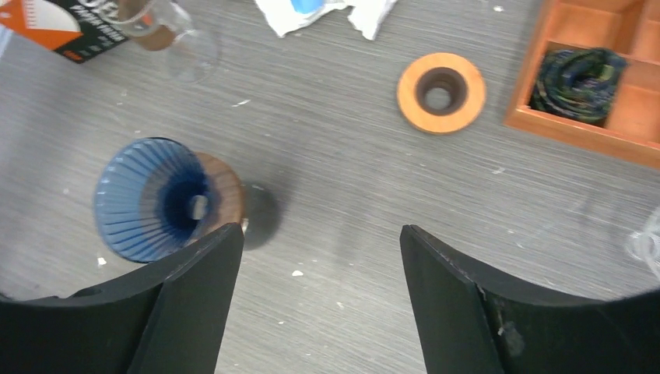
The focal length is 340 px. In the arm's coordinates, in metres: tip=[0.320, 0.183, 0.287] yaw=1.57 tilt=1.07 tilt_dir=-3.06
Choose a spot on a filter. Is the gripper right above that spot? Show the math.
Filter: pixel (154, 198)
Spot straight below the gripper: (357, 247)
Gap right in the picture: about -0.169 m
Gap up in the picture: about 0.040 m
Picture right, in the arm's axes = (cos(yaw), sin(yaw)) = (cos(1.57), sin(1.57)) = (0.001, 1.000)
Picture up, in the arm's axes = (-sin(yaw), cos(yaw)) = (-1.000, 0.001)
Move = gap right * picture right + gap up * picture up = -0.169 * (0.001, 1.000) + 0.040 * (-1.000, 0.001) = (-0.040, -0.169) m
Target = tip + move = (0.320, 0.183) + (-0.040, -0.169) = (0.280, 0.014) m
Length of the move = sqrt((-0.040)^2 + (-0.169)^2) = 0.174 m
Lined up (within 0.02 m)? 0.174 >= 0.02, so no
